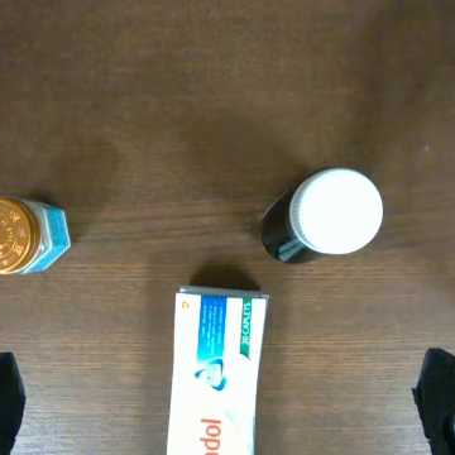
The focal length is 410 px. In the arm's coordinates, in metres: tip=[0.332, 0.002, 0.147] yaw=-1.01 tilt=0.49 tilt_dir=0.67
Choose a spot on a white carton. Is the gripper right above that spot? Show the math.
White carton: pixel (218, 314)
Spot straight below the gripper: (235, 298)
Error right in the image ≈ -0.009 m
Error up in the image ≈ -0.009 m
Image right, in the arm's axes = (cos(yaw), sin(yaw)) = (cos(-1.01), sin(-1.01)) = (0.532, -0.847)
Image up, in the arm's axes = (-sin(yaw), cos(yaw)) = (0.847, 0.532)
Move = error right × image right + error up × image up = -0.009 × (0.532, -0.847) + (-0.009) × (0.847, 0.532) = (-0.012, 0.003) m
Goal = tip + move = (0.332, 0.002) + (-0.012, 0.003) = (0.320, 0.005) m
Length of the move = √((-0.012)² + 0.003²) = 0.012 m
Lined up (within 0.02 m)? 0.012 < 0.02, so yes
